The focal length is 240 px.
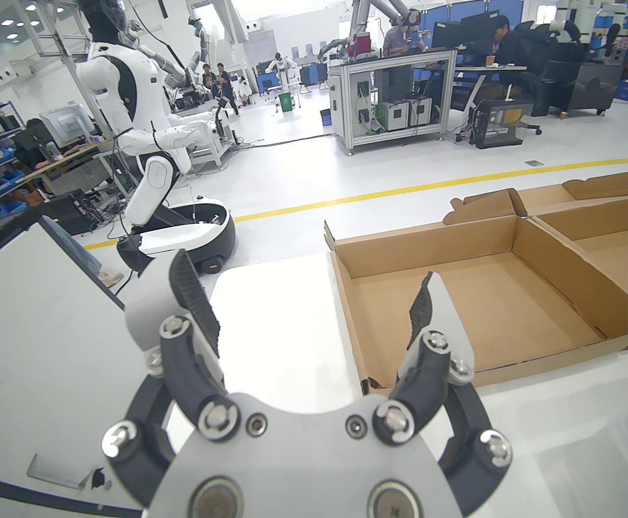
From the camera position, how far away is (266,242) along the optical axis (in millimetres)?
1809

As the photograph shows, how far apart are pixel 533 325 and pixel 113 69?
1547 mm

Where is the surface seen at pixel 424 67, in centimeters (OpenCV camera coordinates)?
(143.5, -237.3, 270.2)

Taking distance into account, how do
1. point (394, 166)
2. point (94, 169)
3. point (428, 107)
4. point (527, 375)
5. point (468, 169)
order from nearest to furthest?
point (527, 375)
point (468, 169)
point (394, 166)
point (428, 107)
point (94, 169)

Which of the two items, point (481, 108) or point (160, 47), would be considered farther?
point (160, 47)

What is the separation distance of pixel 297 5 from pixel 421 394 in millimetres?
6771

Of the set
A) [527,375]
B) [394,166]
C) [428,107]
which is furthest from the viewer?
[428,107]

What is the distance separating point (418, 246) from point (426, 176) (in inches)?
83.61

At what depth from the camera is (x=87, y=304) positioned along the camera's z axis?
44.1 centimetres

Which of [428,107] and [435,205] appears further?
[428,107]

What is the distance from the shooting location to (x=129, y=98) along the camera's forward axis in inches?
40.03

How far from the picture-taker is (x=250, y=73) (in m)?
5.70

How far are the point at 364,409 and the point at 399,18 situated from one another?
150.39 inches

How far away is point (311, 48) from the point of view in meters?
4.76

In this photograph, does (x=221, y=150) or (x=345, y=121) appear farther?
(x=221, y=150)

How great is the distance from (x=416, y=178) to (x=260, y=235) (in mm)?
1524

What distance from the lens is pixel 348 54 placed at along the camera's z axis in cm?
254.0

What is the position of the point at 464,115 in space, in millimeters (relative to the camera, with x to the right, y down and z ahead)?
(1806, -1679, 2548)

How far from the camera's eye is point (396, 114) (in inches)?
104.37

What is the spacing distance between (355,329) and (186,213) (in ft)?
5.66

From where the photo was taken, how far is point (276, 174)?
277.9 centimetres

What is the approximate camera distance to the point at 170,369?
7.3 centimetres

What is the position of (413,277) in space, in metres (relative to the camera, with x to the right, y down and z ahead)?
(0.182, 0.026, 0.394)
